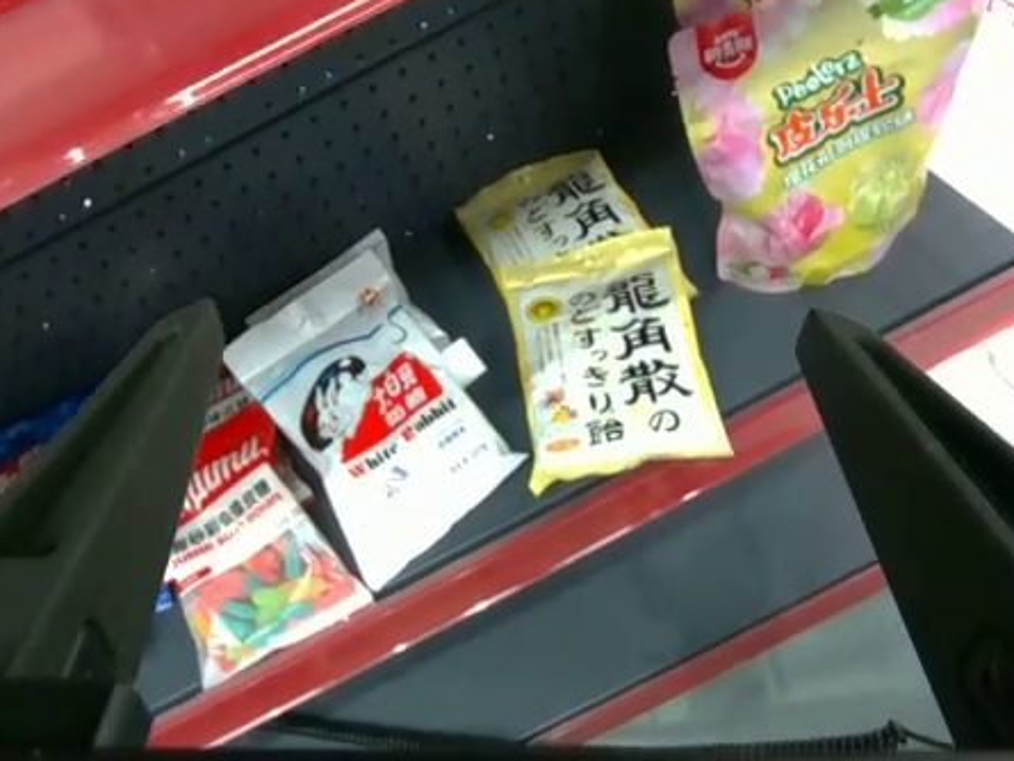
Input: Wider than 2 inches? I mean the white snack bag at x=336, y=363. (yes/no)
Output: yes
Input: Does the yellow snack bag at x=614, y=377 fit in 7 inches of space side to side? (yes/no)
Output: yes
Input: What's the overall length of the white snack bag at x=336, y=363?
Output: ~8.3 inches
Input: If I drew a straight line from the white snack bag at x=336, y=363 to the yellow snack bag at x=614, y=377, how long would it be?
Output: ~7.9 inches
